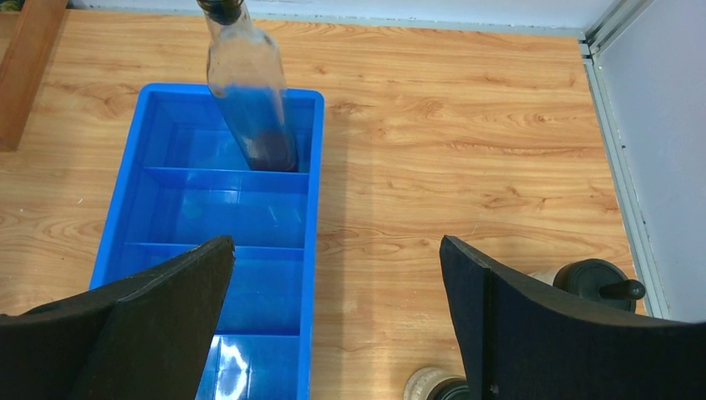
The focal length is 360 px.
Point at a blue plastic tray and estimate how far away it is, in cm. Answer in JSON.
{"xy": [190, 195], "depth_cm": 43.0}
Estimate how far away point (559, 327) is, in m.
0.067
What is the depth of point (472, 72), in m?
0.522
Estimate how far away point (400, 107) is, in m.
0.494
